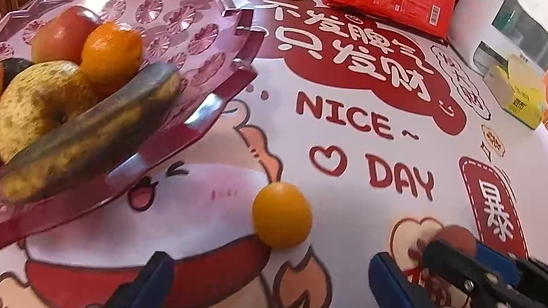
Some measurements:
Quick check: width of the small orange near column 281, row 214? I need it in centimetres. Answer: The small orange near column 281, row 214: about 3 cm.
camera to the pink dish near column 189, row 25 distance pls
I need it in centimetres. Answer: It's 19 cm away.
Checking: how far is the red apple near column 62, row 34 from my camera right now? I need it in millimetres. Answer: It's about 142 mm away.
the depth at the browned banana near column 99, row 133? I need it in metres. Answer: I'd estimate 0.10 m.
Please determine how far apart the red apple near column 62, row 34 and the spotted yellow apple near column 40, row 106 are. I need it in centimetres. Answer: Straight line: 9 cm.
